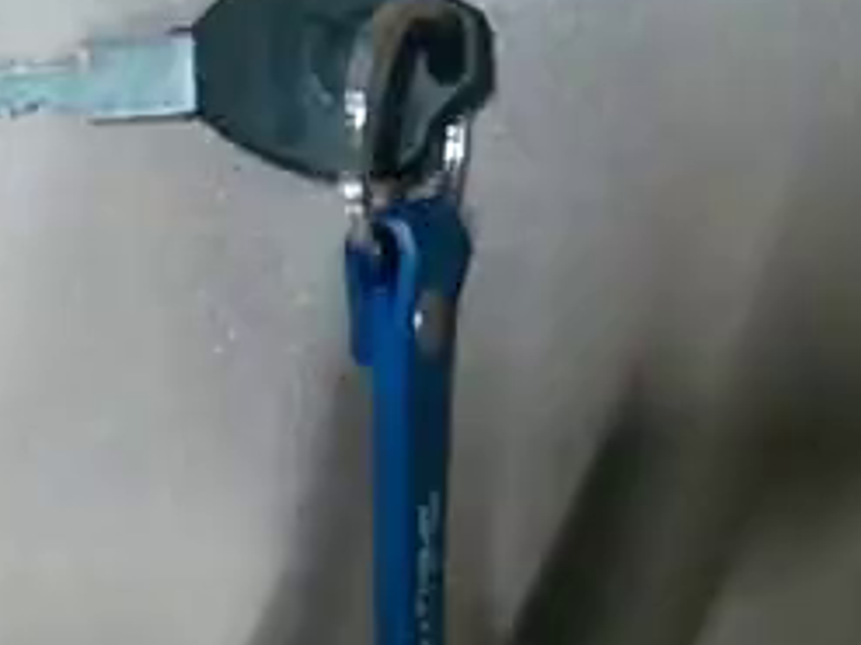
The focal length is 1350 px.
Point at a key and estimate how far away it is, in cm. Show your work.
Position in the image: (263, 61)
Edges: (22, 59), (489, 59)
Size in the image = 489 - 22 = 467 px
True size ≈ 5.4 cm
Distance from the camera = focal length × true size / size in the image = 1350 × 5.4 / 467 = 15.6 cm
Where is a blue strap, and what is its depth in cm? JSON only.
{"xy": [402, 277], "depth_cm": 14.9}
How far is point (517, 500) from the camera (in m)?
0.164
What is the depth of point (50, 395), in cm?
16.2
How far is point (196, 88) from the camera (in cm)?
15.2
